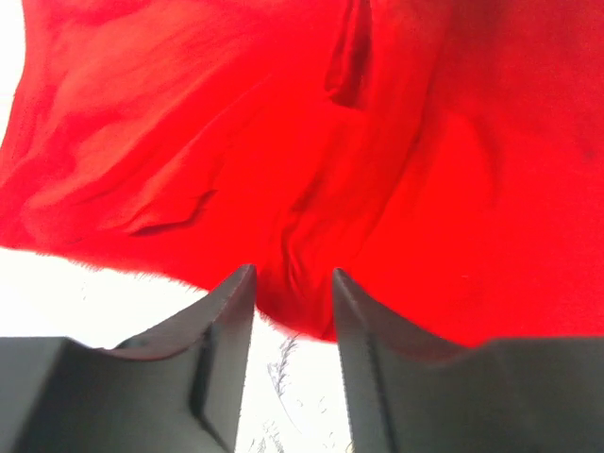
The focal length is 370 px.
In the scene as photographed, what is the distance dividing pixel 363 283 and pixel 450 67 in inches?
4.25

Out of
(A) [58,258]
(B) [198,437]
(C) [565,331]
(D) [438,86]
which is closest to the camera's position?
(B) [198,437]

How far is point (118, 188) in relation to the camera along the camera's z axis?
208mm

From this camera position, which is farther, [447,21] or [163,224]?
[163,224]

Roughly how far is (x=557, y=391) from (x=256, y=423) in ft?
0.59

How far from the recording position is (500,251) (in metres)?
0.16

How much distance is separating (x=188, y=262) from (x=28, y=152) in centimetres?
14.0

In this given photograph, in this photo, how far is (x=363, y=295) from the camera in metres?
0.11

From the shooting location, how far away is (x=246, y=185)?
0.630 ft

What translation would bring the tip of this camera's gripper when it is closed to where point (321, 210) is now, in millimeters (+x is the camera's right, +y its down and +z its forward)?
(14, -27, 32)

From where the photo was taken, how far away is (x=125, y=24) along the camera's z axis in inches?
8.79

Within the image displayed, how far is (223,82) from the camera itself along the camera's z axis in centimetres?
19.6

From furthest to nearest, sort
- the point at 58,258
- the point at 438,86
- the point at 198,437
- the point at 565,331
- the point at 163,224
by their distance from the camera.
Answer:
the point at 58,258 → the point at 163,224 → the point at 438,86 → the point at 565,331 → the point at 198,437

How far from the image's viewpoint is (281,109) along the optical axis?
0.19 meters

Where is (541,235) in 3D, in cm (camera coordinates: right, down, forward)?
(10.4, 0.2, 15.4)

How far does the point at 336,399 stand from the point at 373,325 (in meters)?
0.11

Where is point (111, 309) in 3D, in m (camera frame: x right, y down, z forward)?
(-0.106, 0.046, 0.213)

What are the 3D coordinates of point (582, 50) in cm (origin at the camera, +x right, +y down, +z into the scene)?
(12.2, -7.6, 15.5)

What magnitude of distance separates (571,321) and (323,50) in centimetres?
16.4

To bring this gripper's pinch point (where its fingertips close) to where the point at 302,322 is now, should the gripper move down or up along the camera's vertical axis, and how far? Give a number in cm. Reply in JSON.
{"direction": "down", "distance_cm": 2.7}

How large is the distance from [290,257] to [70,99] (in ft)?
0.58

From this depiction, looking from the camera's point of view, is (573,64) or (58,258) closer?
(573,64)

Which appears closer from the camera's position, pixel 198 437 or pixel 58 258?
pixel 198 437

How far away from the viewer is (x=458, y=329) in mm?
160

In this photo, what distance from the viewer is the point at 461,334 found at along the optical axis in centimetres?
16.0

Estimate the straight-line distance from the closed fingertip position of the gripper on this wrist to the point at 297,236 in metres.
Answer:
0.04

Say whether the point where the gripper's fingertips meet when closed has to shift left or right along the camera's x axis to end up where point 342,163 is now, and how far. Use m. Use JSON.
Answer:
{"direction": "right", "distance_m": 0.024}
